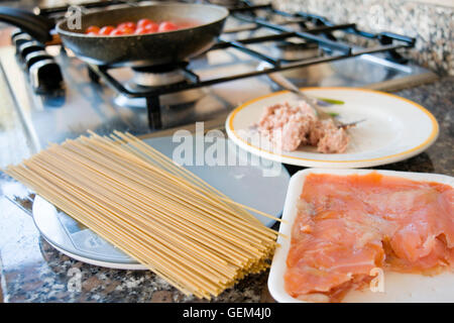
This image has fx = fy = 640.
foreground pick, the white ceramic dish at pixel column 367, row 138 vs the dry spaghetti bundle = dry spaghetti bundle
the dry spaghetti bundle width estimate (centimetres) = 8.9
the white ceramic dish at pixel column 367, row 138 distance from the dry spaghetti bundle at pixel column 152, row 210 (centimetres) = 26.1
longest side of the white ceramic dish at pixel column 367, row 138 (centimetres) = 22.8
